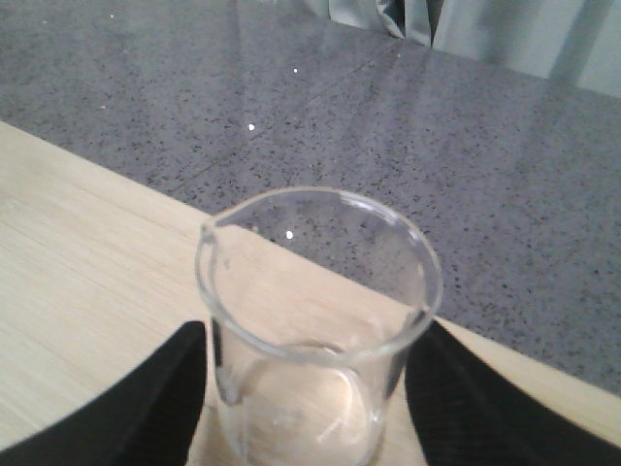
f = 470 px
<question>How much more remote from the camera is the surface at <255, 86> than the surface at <97, 192>? No need to be exact. Use a full sentence.</question>
<answer>Measured from the camera, the surface at <255, 86> sits behind the surface at <97, 192> by 142 mm.</answer>
<question>what depth is the surface at <20, 312> at
No need to be exact. Use a full sentence.</question>
<answer>The camera depth at the surface at <20, 312> is 153 mm.</answer>
<question>How much farther into the scene does the surface at <359, 448> lie than the surface at <143, 428>? No need to be exact. Use a full sentence.</question>
<answer>Relative to the camera, the surface at <359, 448> is deeper than the surface at <143, 428> by 53 mm.</answer>
